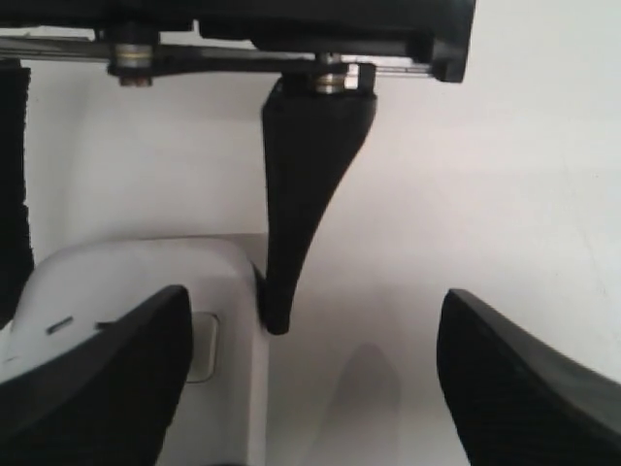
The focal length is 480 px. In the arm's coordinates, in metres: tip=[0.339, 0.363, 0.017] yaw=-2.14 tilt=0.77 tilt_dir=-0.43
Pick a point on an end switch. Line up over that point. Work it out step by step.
End switch: at (205, 348)
Where the gripper would land: (325, 359)
Offset right in the picture ≈ -0.030 m
Offset up in the picture ≈ 0.000 m
Picture right, in the arm's axes = (cos(yaw), sin(yaw)) = (cos(-2.14), sin(-2.14)) = (-0.539, -0.842)
Picture up, in the arm's axes = (-sin(yaw), cos(yaw)) = (0.842, -0.539)
Move = offset right × picture right + offset up × picture up = -0.030 × (-0.539, -0.842) + 0.000 × (0.842, -0.539) = (0.016, 0.025) m
Goal = tip + move = (0.339, 0.363) + (0.016, 0.025) = (0.355, 0.388) m
Length of the move = √(0.016² + 0.025²) = 0.030 m
Lined up already (within 0.02 m)? 0.030 ≥ 0.02, so no
